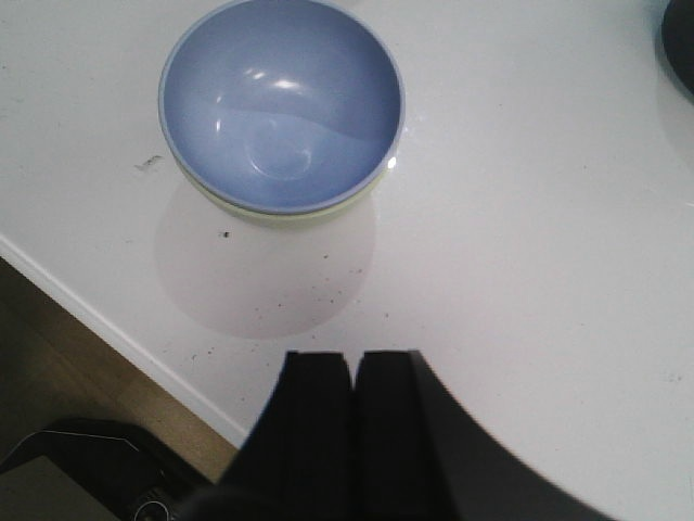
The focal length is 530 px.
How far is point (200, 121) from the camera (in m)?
0.320
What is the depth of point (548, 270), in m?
0.345
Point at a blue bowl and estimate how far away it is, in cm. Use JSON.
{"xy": [280, 91], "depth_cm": 35.1}
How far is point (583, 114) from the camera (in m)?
0.396
